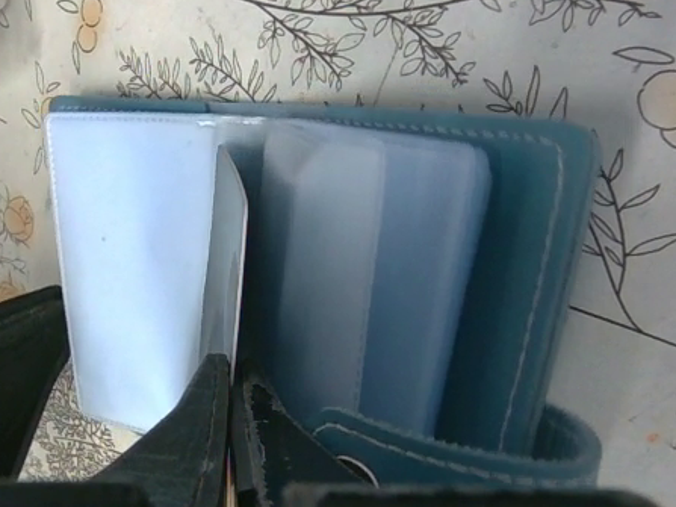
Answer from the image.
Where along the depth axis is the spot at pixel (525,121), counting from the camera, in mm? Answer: about 125 mm
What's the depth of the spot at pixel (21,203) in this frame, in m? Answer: about 0.219 m
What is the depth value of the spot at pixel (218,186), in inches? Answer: about 6.0 in
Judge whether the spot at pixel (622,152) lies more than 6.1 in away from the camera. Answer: no
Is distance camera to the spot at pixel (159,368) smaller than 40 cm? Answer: yes
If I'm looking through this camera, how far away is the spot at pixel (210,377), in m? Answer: about 0.121 m
